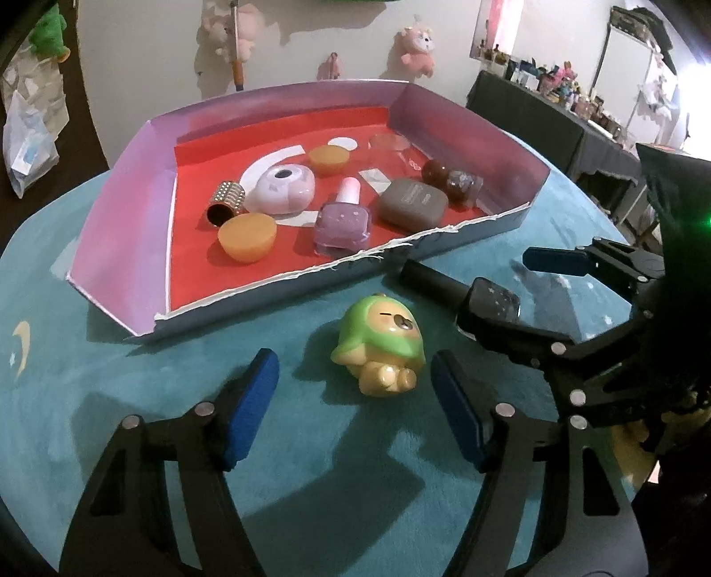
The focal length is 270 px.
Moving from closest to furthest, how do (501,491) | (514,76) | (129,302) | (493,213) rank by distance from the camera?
(501,491) → (129,302) → (493,213) → (514,76)

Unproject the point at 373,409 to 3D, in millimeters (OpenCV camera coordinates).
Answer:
(10, 61, 122)

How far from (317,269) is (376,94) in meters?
0.28

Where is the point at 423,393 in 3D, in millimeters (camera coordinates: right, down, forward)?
(36, 56, 129)

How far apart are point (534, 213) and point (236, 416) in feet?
1.00

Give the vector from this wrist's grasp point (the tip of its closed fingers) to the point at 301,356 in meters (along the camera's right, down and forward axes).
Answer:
(-0.026, 0.003, 0.006)

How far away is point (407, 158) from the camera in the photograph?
26.3 centimetres

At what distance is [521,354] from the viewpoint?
4.20 inches

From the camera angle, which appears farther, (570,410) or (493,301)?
(493,301)

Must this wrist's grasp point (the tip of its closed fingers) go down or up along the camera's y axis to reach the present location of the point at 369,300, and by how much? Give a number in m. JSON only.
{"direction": "up", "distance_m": 0.027}

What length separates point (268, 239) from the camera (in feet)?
0.51

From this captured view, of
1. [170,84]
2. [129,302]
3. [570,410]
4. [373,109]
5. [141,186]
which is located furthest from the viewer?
[170,84]

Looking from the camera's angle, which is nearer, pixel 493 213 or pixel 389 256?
pixel 389 256

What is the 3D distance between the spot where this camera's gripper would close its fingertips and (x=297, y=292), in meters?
0.04

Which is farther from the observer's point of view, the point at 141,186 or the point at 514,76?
the point at 514,76

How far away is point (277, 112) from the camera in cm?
24.8

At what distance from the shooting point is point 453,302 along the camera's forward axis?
0.478 feet

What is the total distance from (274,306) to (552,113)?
4.080ft

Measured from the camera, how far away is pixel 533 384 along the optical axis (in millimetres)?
132

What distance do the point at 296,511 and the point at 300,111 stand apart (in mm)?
339

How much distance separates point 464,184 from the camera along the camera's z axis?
0.670 feet

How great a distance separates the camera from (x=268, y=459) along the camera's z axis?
0.338 ft

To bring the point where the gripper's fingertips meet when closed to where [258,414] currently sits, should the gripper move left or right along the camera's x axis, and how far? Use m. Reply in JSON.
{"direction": "left", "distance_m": 0.034}

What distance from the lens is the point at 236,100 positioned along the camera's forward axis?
0.22 metres

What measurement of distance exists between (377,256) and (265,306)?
0.217 ft

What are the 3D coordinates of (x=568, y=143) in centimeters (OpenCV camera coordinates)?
(83.8, -54.4, 71.3)

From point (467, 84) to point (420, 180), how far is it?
135.4 centimetres
